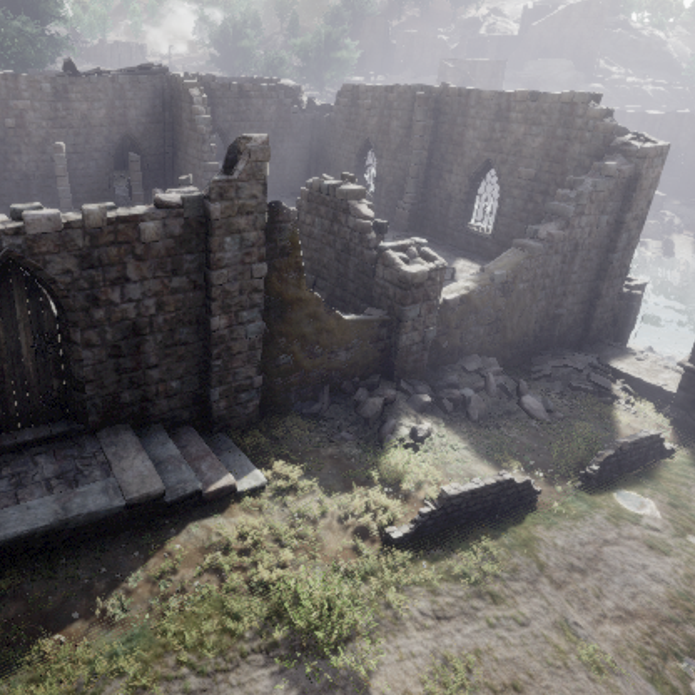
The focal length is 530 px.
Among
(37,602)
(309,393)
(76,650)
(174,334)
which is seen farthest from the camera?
(309,393)

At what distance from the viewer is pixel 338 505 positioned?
11.6 m

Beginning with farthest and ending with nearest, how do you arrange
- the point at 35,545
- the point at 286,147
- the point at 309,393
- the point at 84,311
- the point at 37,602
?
the point at 286,147 > the point at 309,393 > the point at 84,311 > the point at 35,545 > the point at 37,602

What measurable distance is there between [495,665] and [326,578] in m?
2.74

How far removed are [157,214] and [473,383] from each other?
10.6 metres

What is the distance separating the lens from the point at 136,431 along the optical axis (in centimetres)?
1172

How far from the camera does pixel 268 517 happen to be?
429 inches

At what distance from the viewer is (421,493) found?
487 inches

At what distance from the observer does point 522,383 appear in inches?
671

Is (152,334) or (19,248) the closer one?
(19,248)

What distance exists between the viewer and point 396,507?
11.7 metres

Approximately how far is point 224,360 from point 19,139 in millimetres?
20270

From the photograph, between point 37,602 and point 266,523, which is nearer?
point 37,602

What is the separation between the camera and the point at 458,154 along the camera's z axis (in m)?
24.7

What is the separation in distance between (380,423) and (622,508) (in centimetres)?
549

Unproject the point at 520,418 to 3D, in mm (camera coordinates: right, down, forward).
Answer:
(4805, 1939, 16358)

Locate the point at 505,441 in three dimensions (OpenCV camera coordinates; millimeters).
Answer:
(4017, 2395, 15017)

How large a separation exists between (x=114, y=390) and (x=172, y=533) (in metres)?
3.26

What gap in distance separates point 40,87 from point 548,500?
26.8m

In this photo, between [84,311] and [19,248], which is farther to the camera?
[84,311]

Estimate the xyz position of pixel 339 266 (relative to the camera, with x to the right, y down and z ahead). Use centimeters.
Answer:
(-32, -267, 1726)

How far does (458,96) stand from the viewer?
2378 centimetres

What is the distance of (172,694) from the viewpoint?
24.3 ft
